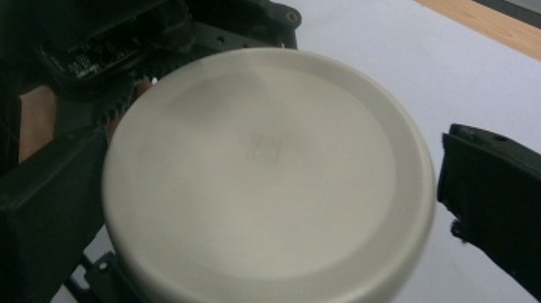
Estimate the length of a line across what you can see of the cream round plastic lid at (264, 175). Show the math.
True size ~ 7.2 cm
Opposite edges: (104, 175), (432, 175)
Size in the image = 432 - 104 = 328 px
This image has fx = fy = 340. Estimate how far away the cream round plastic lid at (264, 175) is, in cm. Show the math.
Distance from the camera = focal length * true size / size in the image = 340 * 7.2 / 328 = 7.5 cm
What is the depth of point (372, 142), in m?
0.081
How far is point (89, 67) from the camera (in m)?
0.094
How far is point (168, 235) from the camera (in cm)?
6.6
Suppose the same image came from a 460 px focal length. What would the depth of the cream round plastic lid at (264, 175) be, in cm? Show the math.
Distance from the camera = focal length * true size / size in the image = 460 * 7.2 / 328 = 10.1 cm
